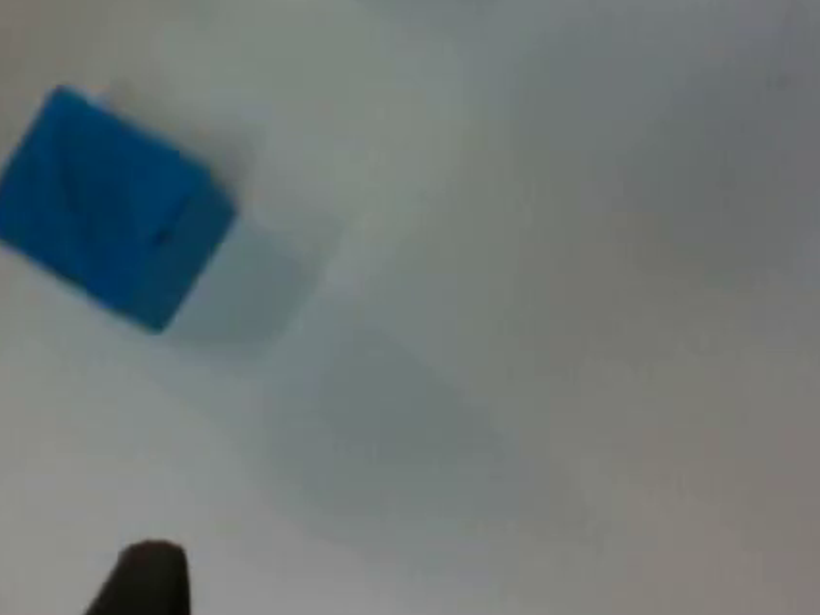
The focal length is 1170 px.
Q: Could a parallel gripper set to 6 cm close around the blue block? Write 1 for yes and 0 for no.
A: 1
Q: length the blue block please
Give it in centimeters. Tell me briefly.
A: close to 6.5 cm
